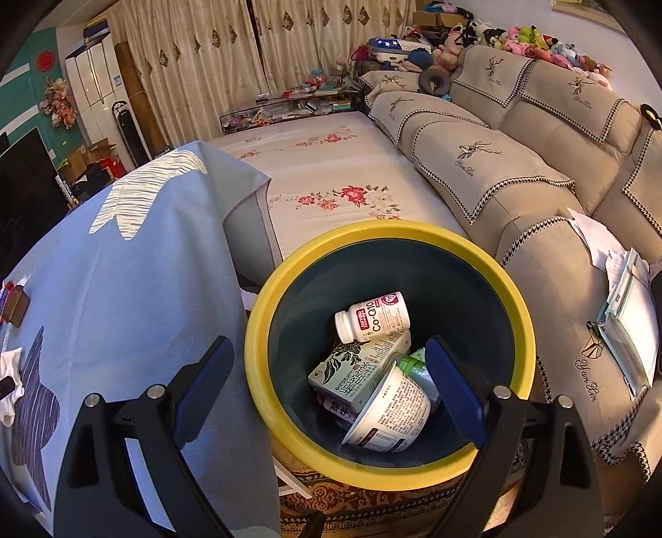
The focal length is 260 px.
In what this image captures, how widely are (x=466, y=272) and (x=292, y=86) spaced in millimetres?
2690

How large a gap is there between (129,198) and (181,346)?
0.250m

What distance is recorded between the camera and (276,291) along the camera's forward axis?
21.1 cm

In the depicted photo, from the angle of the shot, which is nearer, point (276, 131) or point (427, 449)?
point (427, 449)

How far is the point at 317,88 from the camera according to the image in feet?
6.211

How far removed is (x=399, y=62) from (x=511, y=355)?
2103mm

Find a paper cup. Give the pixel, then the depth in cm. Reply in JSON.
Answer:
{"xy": [389, 409], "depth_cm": 17.5}

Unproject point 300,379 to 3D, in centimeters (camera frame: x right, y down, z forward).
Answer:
(-3.1, 12.0, 26.2)

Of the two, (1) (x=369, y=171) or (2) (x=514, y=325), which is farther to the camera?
(1) (x=369, y=171)

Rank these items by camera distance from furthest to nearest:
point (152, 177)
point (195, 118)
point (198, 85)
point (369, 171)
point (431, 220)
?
point (195, 118) → point (198, 85) → point (369, 171) → point (431, 220) → point (152, 177)

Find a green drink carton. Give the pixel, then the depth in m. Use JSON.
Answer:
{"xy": [355, 372], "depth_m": 0.266}

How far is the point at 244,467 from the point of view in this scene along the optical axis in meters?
0.112

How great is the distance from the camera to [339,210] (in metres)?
1.020

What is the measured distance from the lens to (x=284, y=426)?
138 millimetres

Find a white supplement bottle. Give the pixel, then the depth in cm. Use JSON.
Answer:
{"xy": [373, 316], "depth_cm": 27.6}

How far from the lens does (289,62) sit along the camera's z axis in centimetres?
189.4

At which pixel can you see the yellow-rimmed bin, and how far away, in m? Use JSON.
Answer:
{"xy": [413, 231], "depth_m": 0.239}

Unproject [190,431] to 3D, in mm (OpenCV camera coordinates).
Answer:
(-46, 53, 63)

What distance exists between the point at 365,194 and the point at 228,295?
971mm

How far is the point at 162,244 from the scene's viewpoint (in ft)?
0.630

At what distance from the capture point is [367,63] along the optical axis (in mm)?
1541
